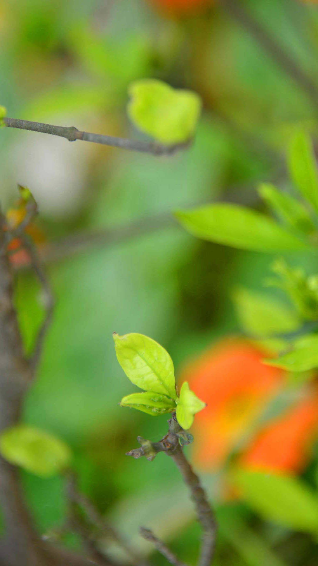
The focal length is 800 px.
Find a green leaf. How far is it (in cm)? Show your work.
Position in the image: (238, 228)
Opposite edges: (175, 214), (305, 246)
Size in pixels = sqrt((305 - 175)^2 + (246 - 214)^2) = 134 px
True size: about 4.2 cm
Distance = focal length * true size / size in pixels = 800 * 4.2 / 134 = 25.1 cm
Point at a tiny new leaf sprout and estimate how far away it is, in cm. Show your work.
Position in the image: (154, 380)
Opposite edges: (115, 332), (190, 425)
Size in pixels = sqrt((190 - 115)^2 + (425 - 332)^2) = 119 px
True size: about 2.9 cm
Distance = focal length * true size / size in pixels = 800 * 2.9 / 119 = 19.5 cm
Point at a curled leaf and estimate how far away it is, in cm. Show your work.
Position in the image: (163, 110)
Opposite edges: (129, 93), (195, 127)
Size in pixels = sqrt((195 - 129)^2 + (127 - 93)^2) = 74 px
True size: about 2.5 cm
Distance = focal length * true size / size in pixels = 800 * 2.5 / 74 = 27.0 cm
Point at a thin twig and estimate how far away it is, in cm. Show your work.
Position in the image: (97, 138)
Opposite edges: (3, 121), (185, 148)
Size in pixels = sqrt((185 - 3)^2 + (148 - 121)^2) = 184 px
True size: about 4.8 cm
Distance = focal length * true size / size in pixels = 800 * 4.8 / 184 = 20.9 cm
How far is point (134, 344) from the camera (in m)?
0.195
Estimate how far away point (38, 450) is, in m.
0.270
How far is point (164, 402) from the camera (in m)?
0.198
